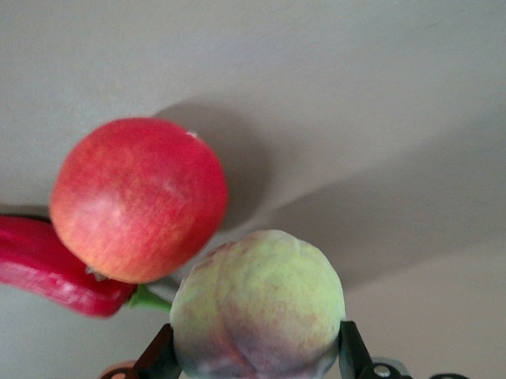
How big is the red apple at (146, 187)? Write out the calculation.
True size ≈ 7.5 cm
Edge pixels: (82, 259), (195, 134)
Size in pixels = sqrt((195 - 82)^2 + (259 - 134)^2) = 169 px
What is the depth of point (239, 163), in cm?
19.5
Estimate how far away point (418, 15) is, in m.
0.163
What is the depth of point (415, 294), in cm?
22.5
